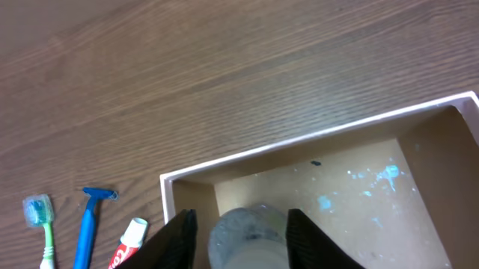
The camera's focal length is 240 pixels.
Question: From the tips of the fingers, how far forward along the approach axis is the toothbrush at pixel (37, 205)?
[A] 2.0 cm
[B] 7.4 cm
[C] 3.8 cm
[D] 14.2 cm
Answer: D

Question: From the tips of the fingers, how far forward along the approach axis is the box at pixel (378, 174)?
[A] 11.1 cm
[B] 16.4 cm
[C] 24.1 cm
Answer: A

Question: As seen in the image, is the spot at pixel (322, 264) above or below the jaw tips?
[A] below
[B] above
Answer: A

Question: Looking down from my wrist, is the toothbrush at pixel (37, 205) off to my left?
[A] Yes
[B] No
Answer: A

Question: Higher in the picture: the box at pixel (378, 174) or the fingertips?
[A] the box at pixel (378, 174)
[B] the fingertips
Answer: A

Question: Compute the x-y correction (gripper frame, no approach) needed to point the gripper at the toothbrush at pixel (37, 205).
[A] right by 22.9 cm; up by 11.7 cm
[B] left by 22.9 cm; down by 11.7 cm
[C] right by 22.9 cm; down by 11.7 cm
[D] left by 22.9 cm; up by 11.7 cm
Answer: B

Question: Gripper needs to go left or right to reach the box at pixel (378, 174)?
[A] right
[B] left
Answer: A

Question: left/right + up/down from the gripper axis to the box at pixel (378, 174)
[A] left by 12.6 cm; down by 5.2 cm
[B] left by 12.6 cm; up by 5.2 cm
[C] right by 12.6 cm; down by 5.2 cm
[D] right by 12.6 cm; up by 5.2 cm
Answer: C

